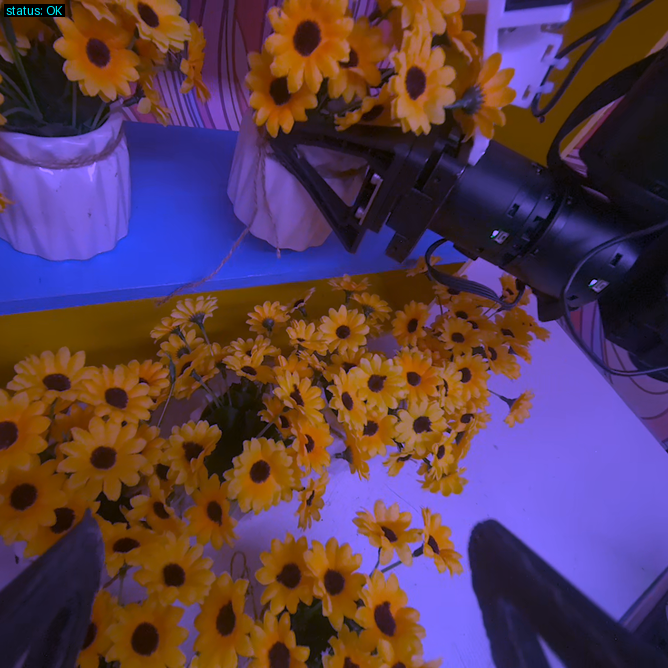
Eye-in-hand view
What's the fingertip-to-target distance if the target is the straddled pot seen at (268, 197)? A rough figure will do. 200 mm
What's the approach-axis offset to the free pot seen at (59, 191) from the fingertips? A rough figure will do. 162 mm
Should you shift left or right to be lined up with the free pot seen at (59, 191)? left
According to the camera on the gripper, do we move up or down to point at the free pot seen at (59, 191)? up
